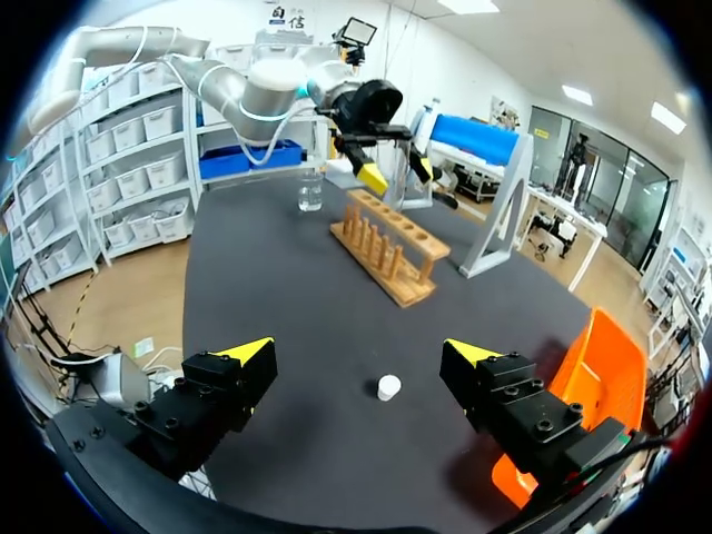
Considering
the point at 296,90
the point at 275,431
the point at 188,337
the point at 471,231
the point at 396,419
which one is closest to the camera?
the point at 275,431

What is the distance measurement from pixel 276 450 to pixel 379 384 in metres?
0.12

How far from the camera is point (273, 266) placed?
0.38m

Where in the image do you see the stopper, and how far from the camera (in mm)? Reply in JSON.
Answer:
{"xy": [387, 387], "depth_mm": 201}

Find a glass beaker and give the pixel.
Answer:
[310, 190]

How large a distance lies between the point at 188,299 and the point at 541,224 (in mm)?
3545

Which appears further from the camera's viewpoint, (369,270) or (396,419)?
(369,270)

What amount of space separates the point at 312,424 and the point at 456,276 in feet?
1.09

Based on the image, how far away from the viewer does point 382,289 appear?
35.5cm

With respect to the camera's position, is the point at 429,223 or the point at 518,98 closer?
the point at 429,223

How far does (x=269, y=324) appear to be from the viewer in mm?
281

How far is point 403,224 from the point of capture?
0.35 metres

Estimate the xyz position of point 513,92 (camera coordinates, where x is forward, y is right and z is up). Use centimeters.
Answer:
(315.4, 317.7, 346.5)

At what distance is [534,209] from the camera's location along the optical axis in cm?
219.3

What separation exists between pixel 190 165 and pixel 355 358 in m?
1.91

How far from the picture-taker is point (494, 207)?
342 millimetres

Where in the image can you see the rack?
(389, 246)

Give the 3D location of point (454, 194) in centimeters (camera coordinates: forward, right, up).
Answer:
(325.5, 141.7, 98.8)

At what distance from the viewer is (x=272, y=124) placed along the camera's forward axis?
36.0cm

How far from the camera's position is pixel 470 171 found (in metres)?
3.04
